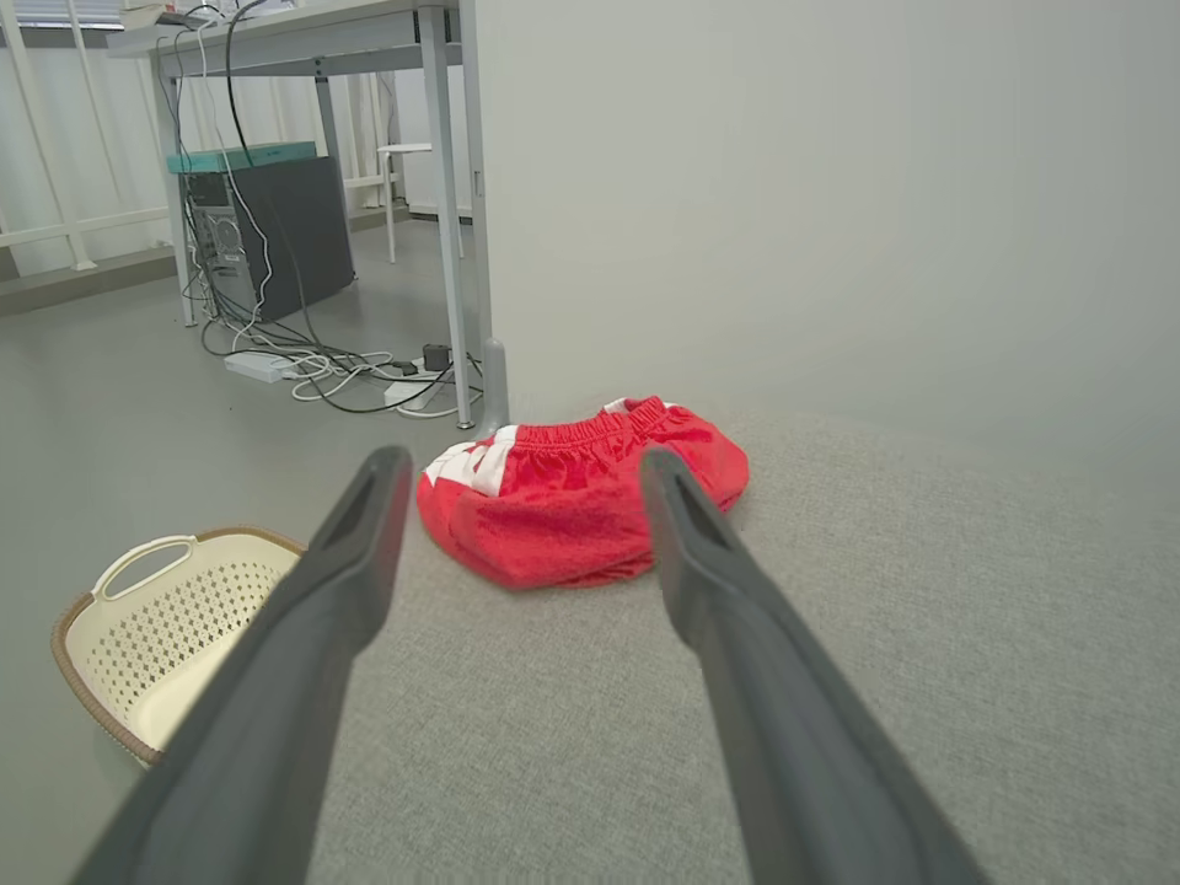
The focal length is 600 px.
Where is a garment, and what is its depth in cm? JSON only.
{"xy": [568, 504], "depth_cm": 29.7}
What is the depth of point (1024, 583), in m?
0.296
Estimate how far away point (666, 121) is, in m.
0.732
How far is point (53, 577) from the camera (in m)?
0.930
